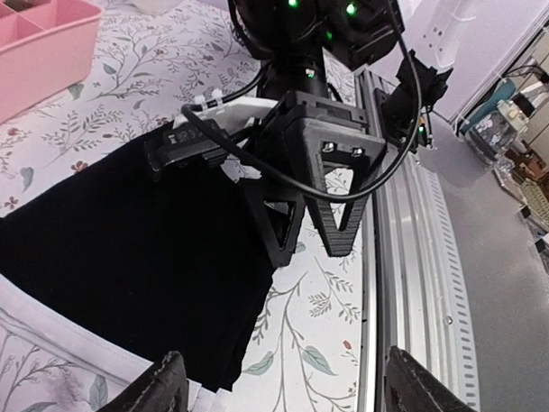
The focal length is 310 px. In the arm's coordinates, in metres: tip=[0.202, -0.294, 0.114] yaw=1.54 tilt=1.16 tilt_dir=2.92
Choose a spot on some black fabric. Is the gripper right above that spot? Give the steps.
Black fabric: pixel (159, 266)
Spot straight below the gripper: (220, 391)
Gap right in the picture ≈ -0.052 m
Gap up in the picture ≈ 0.079 m
Picture right, in the arm's axes = (cos(yaw), sin(yaw)) = (cos(1.54), sin(1.54)) = (0.031, 1.000)
Picture up, in the arm's axes = (-sin(yaw), cos(yaw)) = (-1.000, 0.031)
Move = gap right × picture right + gap up × picture up = -0.052 × (0.031, 1.000) + 0.079 × (-1.000, 0.031) = (-0.081, -0.050) m
Target = tip + move = (0.202, -0.294) + (-0.081, -0.050) = (0.121, -0.344) m
Distance to move = √((-0.081)² + (-0.050)²) = 0.095 m
Lined up (within 0.02 m)? 0.095 ≥ 0.02, so no
